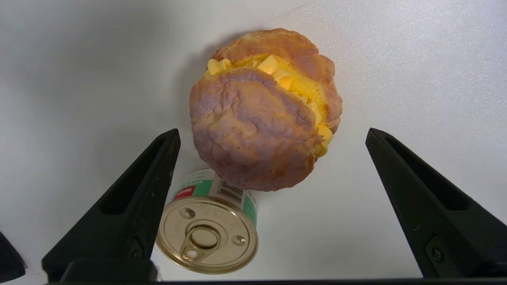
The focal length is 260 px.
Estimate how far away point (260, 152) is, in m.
0.104
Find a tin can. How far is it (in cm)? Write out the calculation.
Pixel: (206, 236)
Opposite edges: (169, 203), (256, 250)
Span in pixels = √((256 − 169)² + (250 − 203)²) = 99 px
Real span ≈ 6.2 cm
Depth = focal length × real span ÷ span in pixels = 260 × 6.2 ÷ 99 = 16.3 cm
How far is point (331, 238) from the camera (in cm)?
20.3
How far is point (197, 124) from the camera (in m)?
0.111
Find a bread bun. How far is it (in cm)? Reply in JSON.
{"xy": [266, 100], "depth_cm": 9.9}
